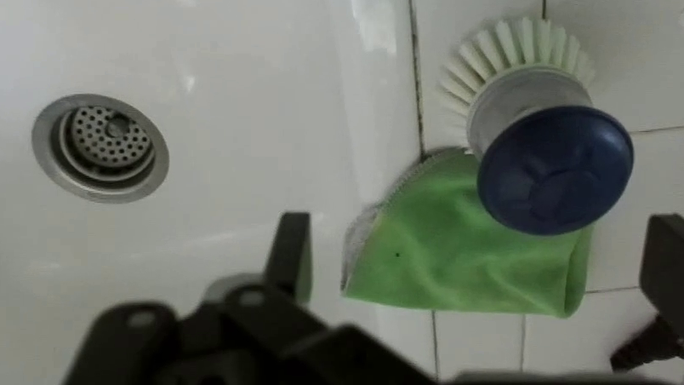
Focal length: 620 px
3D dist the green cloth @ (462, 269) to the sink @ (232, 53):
26.5 centimeters
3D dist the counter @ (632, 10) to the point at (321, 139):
30.5 centimeters
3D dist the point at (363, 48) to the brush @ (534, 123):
9.0 centimeters
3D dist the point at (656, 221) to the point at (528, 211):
7.6 centimeters
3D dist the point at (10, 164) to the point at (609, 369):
50.3 centimeters
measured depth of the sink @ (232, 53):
48.6 centimeters
